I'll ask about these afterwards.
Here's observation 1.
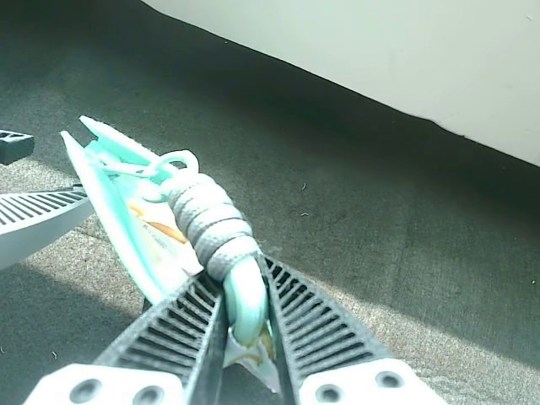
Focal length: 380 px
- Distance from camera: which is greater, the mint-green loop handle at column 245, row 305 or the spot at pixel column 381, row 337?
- the spot at pixel column 381, row 337
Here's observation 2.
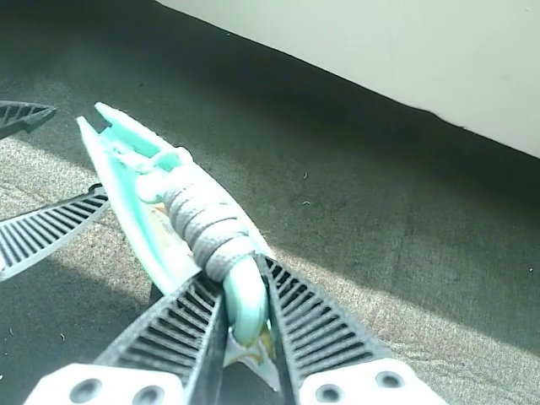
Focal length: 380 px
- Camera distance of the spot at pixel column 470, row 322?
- 362 millimetres
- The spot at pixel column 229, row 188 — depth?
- 390 millimetres
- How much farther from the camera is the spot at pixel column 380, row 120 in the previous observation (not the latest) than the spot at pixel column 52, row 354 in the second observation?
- 166 millimetres
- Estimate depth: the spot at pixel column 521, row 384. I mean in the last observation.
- 341 millimetres
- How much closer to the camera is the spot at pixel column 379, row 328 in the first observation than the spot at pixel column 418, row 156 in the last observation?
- 99 millimetres
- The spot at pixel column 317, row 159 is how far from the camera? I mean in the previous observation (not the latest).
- 424 millimetres
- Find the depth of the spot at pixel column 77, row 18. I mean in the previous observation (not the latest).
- 467 millimetres
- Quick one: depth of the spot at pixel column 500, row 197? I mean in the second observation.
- 434 millimetres
